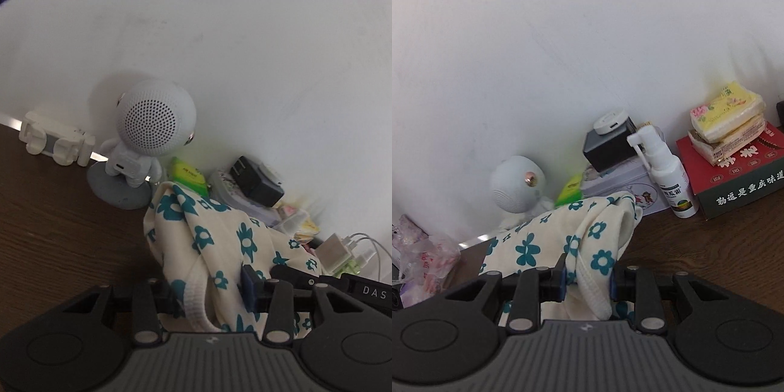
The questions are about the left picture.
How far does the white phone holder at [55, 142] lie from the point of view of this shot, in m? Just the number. 0.208
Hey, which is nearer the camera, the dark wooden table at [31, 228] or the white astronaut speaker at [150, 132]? dark wooden table
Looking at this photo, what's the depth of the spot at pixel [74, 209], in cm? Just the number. 16.7
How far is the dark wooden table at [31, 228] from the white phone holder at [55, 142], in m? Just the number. 0.120
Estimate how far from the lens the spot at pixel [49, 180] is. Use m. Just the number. 0.170
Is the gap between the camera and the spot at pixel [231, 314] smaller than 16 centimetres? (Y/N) Y
